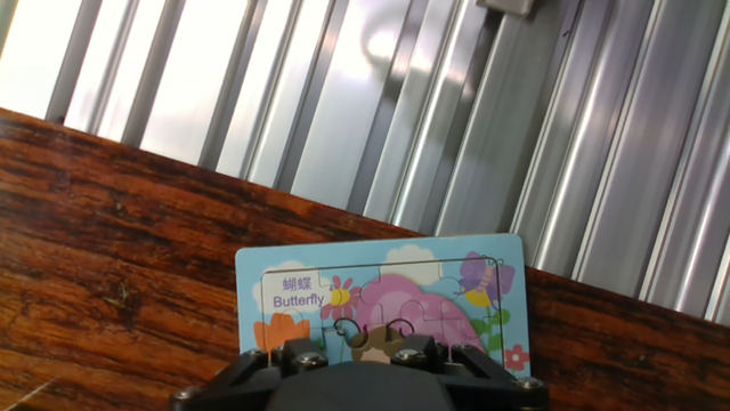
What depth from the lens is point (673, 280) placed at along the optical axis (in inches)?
10.97

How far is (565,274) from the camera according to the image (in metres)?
0.276

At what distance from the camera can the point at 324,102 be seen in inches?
10.66

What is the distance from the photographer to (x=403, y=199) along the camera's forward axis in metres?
0.272

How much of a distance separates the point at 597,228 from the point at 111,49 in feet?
0.887

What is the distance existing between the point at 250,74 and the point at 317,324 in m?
0.134

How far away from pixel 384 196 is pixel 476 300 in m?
0.072

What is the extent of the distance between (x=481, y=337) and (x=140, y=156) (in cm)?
19.8

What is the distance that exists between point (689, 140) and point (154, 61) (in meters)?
0.286

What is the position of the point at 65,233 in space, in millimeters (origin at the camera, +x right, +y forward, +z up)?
(-153, 262, -16)

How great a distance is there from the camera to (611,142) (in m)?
0.277

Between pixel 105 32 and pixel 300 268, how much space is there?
6.17 inches

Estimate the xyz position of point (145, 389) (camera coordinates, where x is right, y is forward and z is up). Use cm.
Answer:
(-11.4, 26.4, -9.6)

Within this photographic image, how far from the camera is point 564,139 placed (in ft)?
0.905

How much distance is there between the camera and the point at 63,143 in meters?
0.262

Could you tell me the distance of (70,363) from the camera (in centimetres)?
26.3

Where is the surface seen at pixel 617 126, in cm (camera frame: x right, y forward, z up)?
(13.3, 27.7, 4.0)

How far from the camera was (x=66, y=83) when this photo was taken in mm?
264
